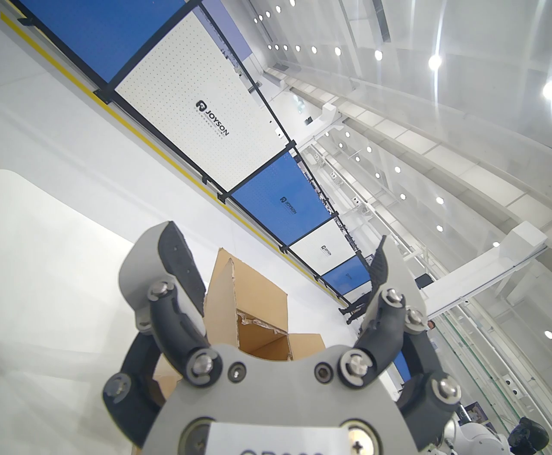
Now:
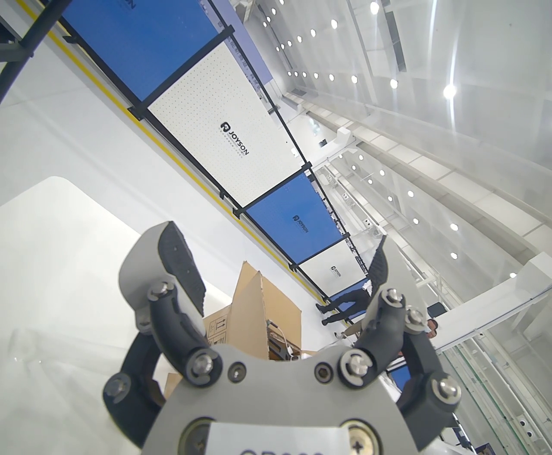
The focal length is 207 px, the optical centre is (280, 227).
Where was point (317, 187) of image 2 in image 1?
[304, 167]
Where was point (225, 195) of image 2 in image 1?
[208, 180]
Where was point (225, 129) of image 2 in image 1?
[201, 108]
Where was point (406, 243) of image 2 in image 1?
[393, 218]
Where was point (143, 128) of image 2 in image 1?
[112, 112]
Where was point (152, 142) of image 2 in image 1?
[123, 127]
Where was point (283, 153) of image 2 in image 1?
[266, 133]
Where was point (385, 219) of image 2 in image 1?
[373, 196]
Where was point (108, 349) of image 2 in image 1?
[70, 354]
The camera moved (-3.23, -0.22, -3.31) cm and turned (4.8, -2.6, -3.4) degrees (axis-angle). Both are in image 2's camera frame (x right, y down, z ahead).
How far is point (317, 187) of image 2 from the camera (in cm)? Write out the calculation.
Match in image 1: (304, 167)
Lens distortion: small
With the camera's turn undone = (304, 167) rotated by (-4.8, 2.6, 3.4) degrees = (316, 187)
Parallax in x = 316 - 317 = -1 px, too small to triangulate
Depth ~ 286.4 cm
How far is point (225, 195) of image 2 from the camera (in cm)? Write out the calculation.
Match in image 1: (208, 180)
Lens distortion: small
With the camera's turn undone = (208, 180) rotated by (-4.8, 2.6, 3.4) degrees = (222, 195)
Parallax in x = 222 - 225 = -3 px, too small to triangulate
Depth ~ 271.3 cm
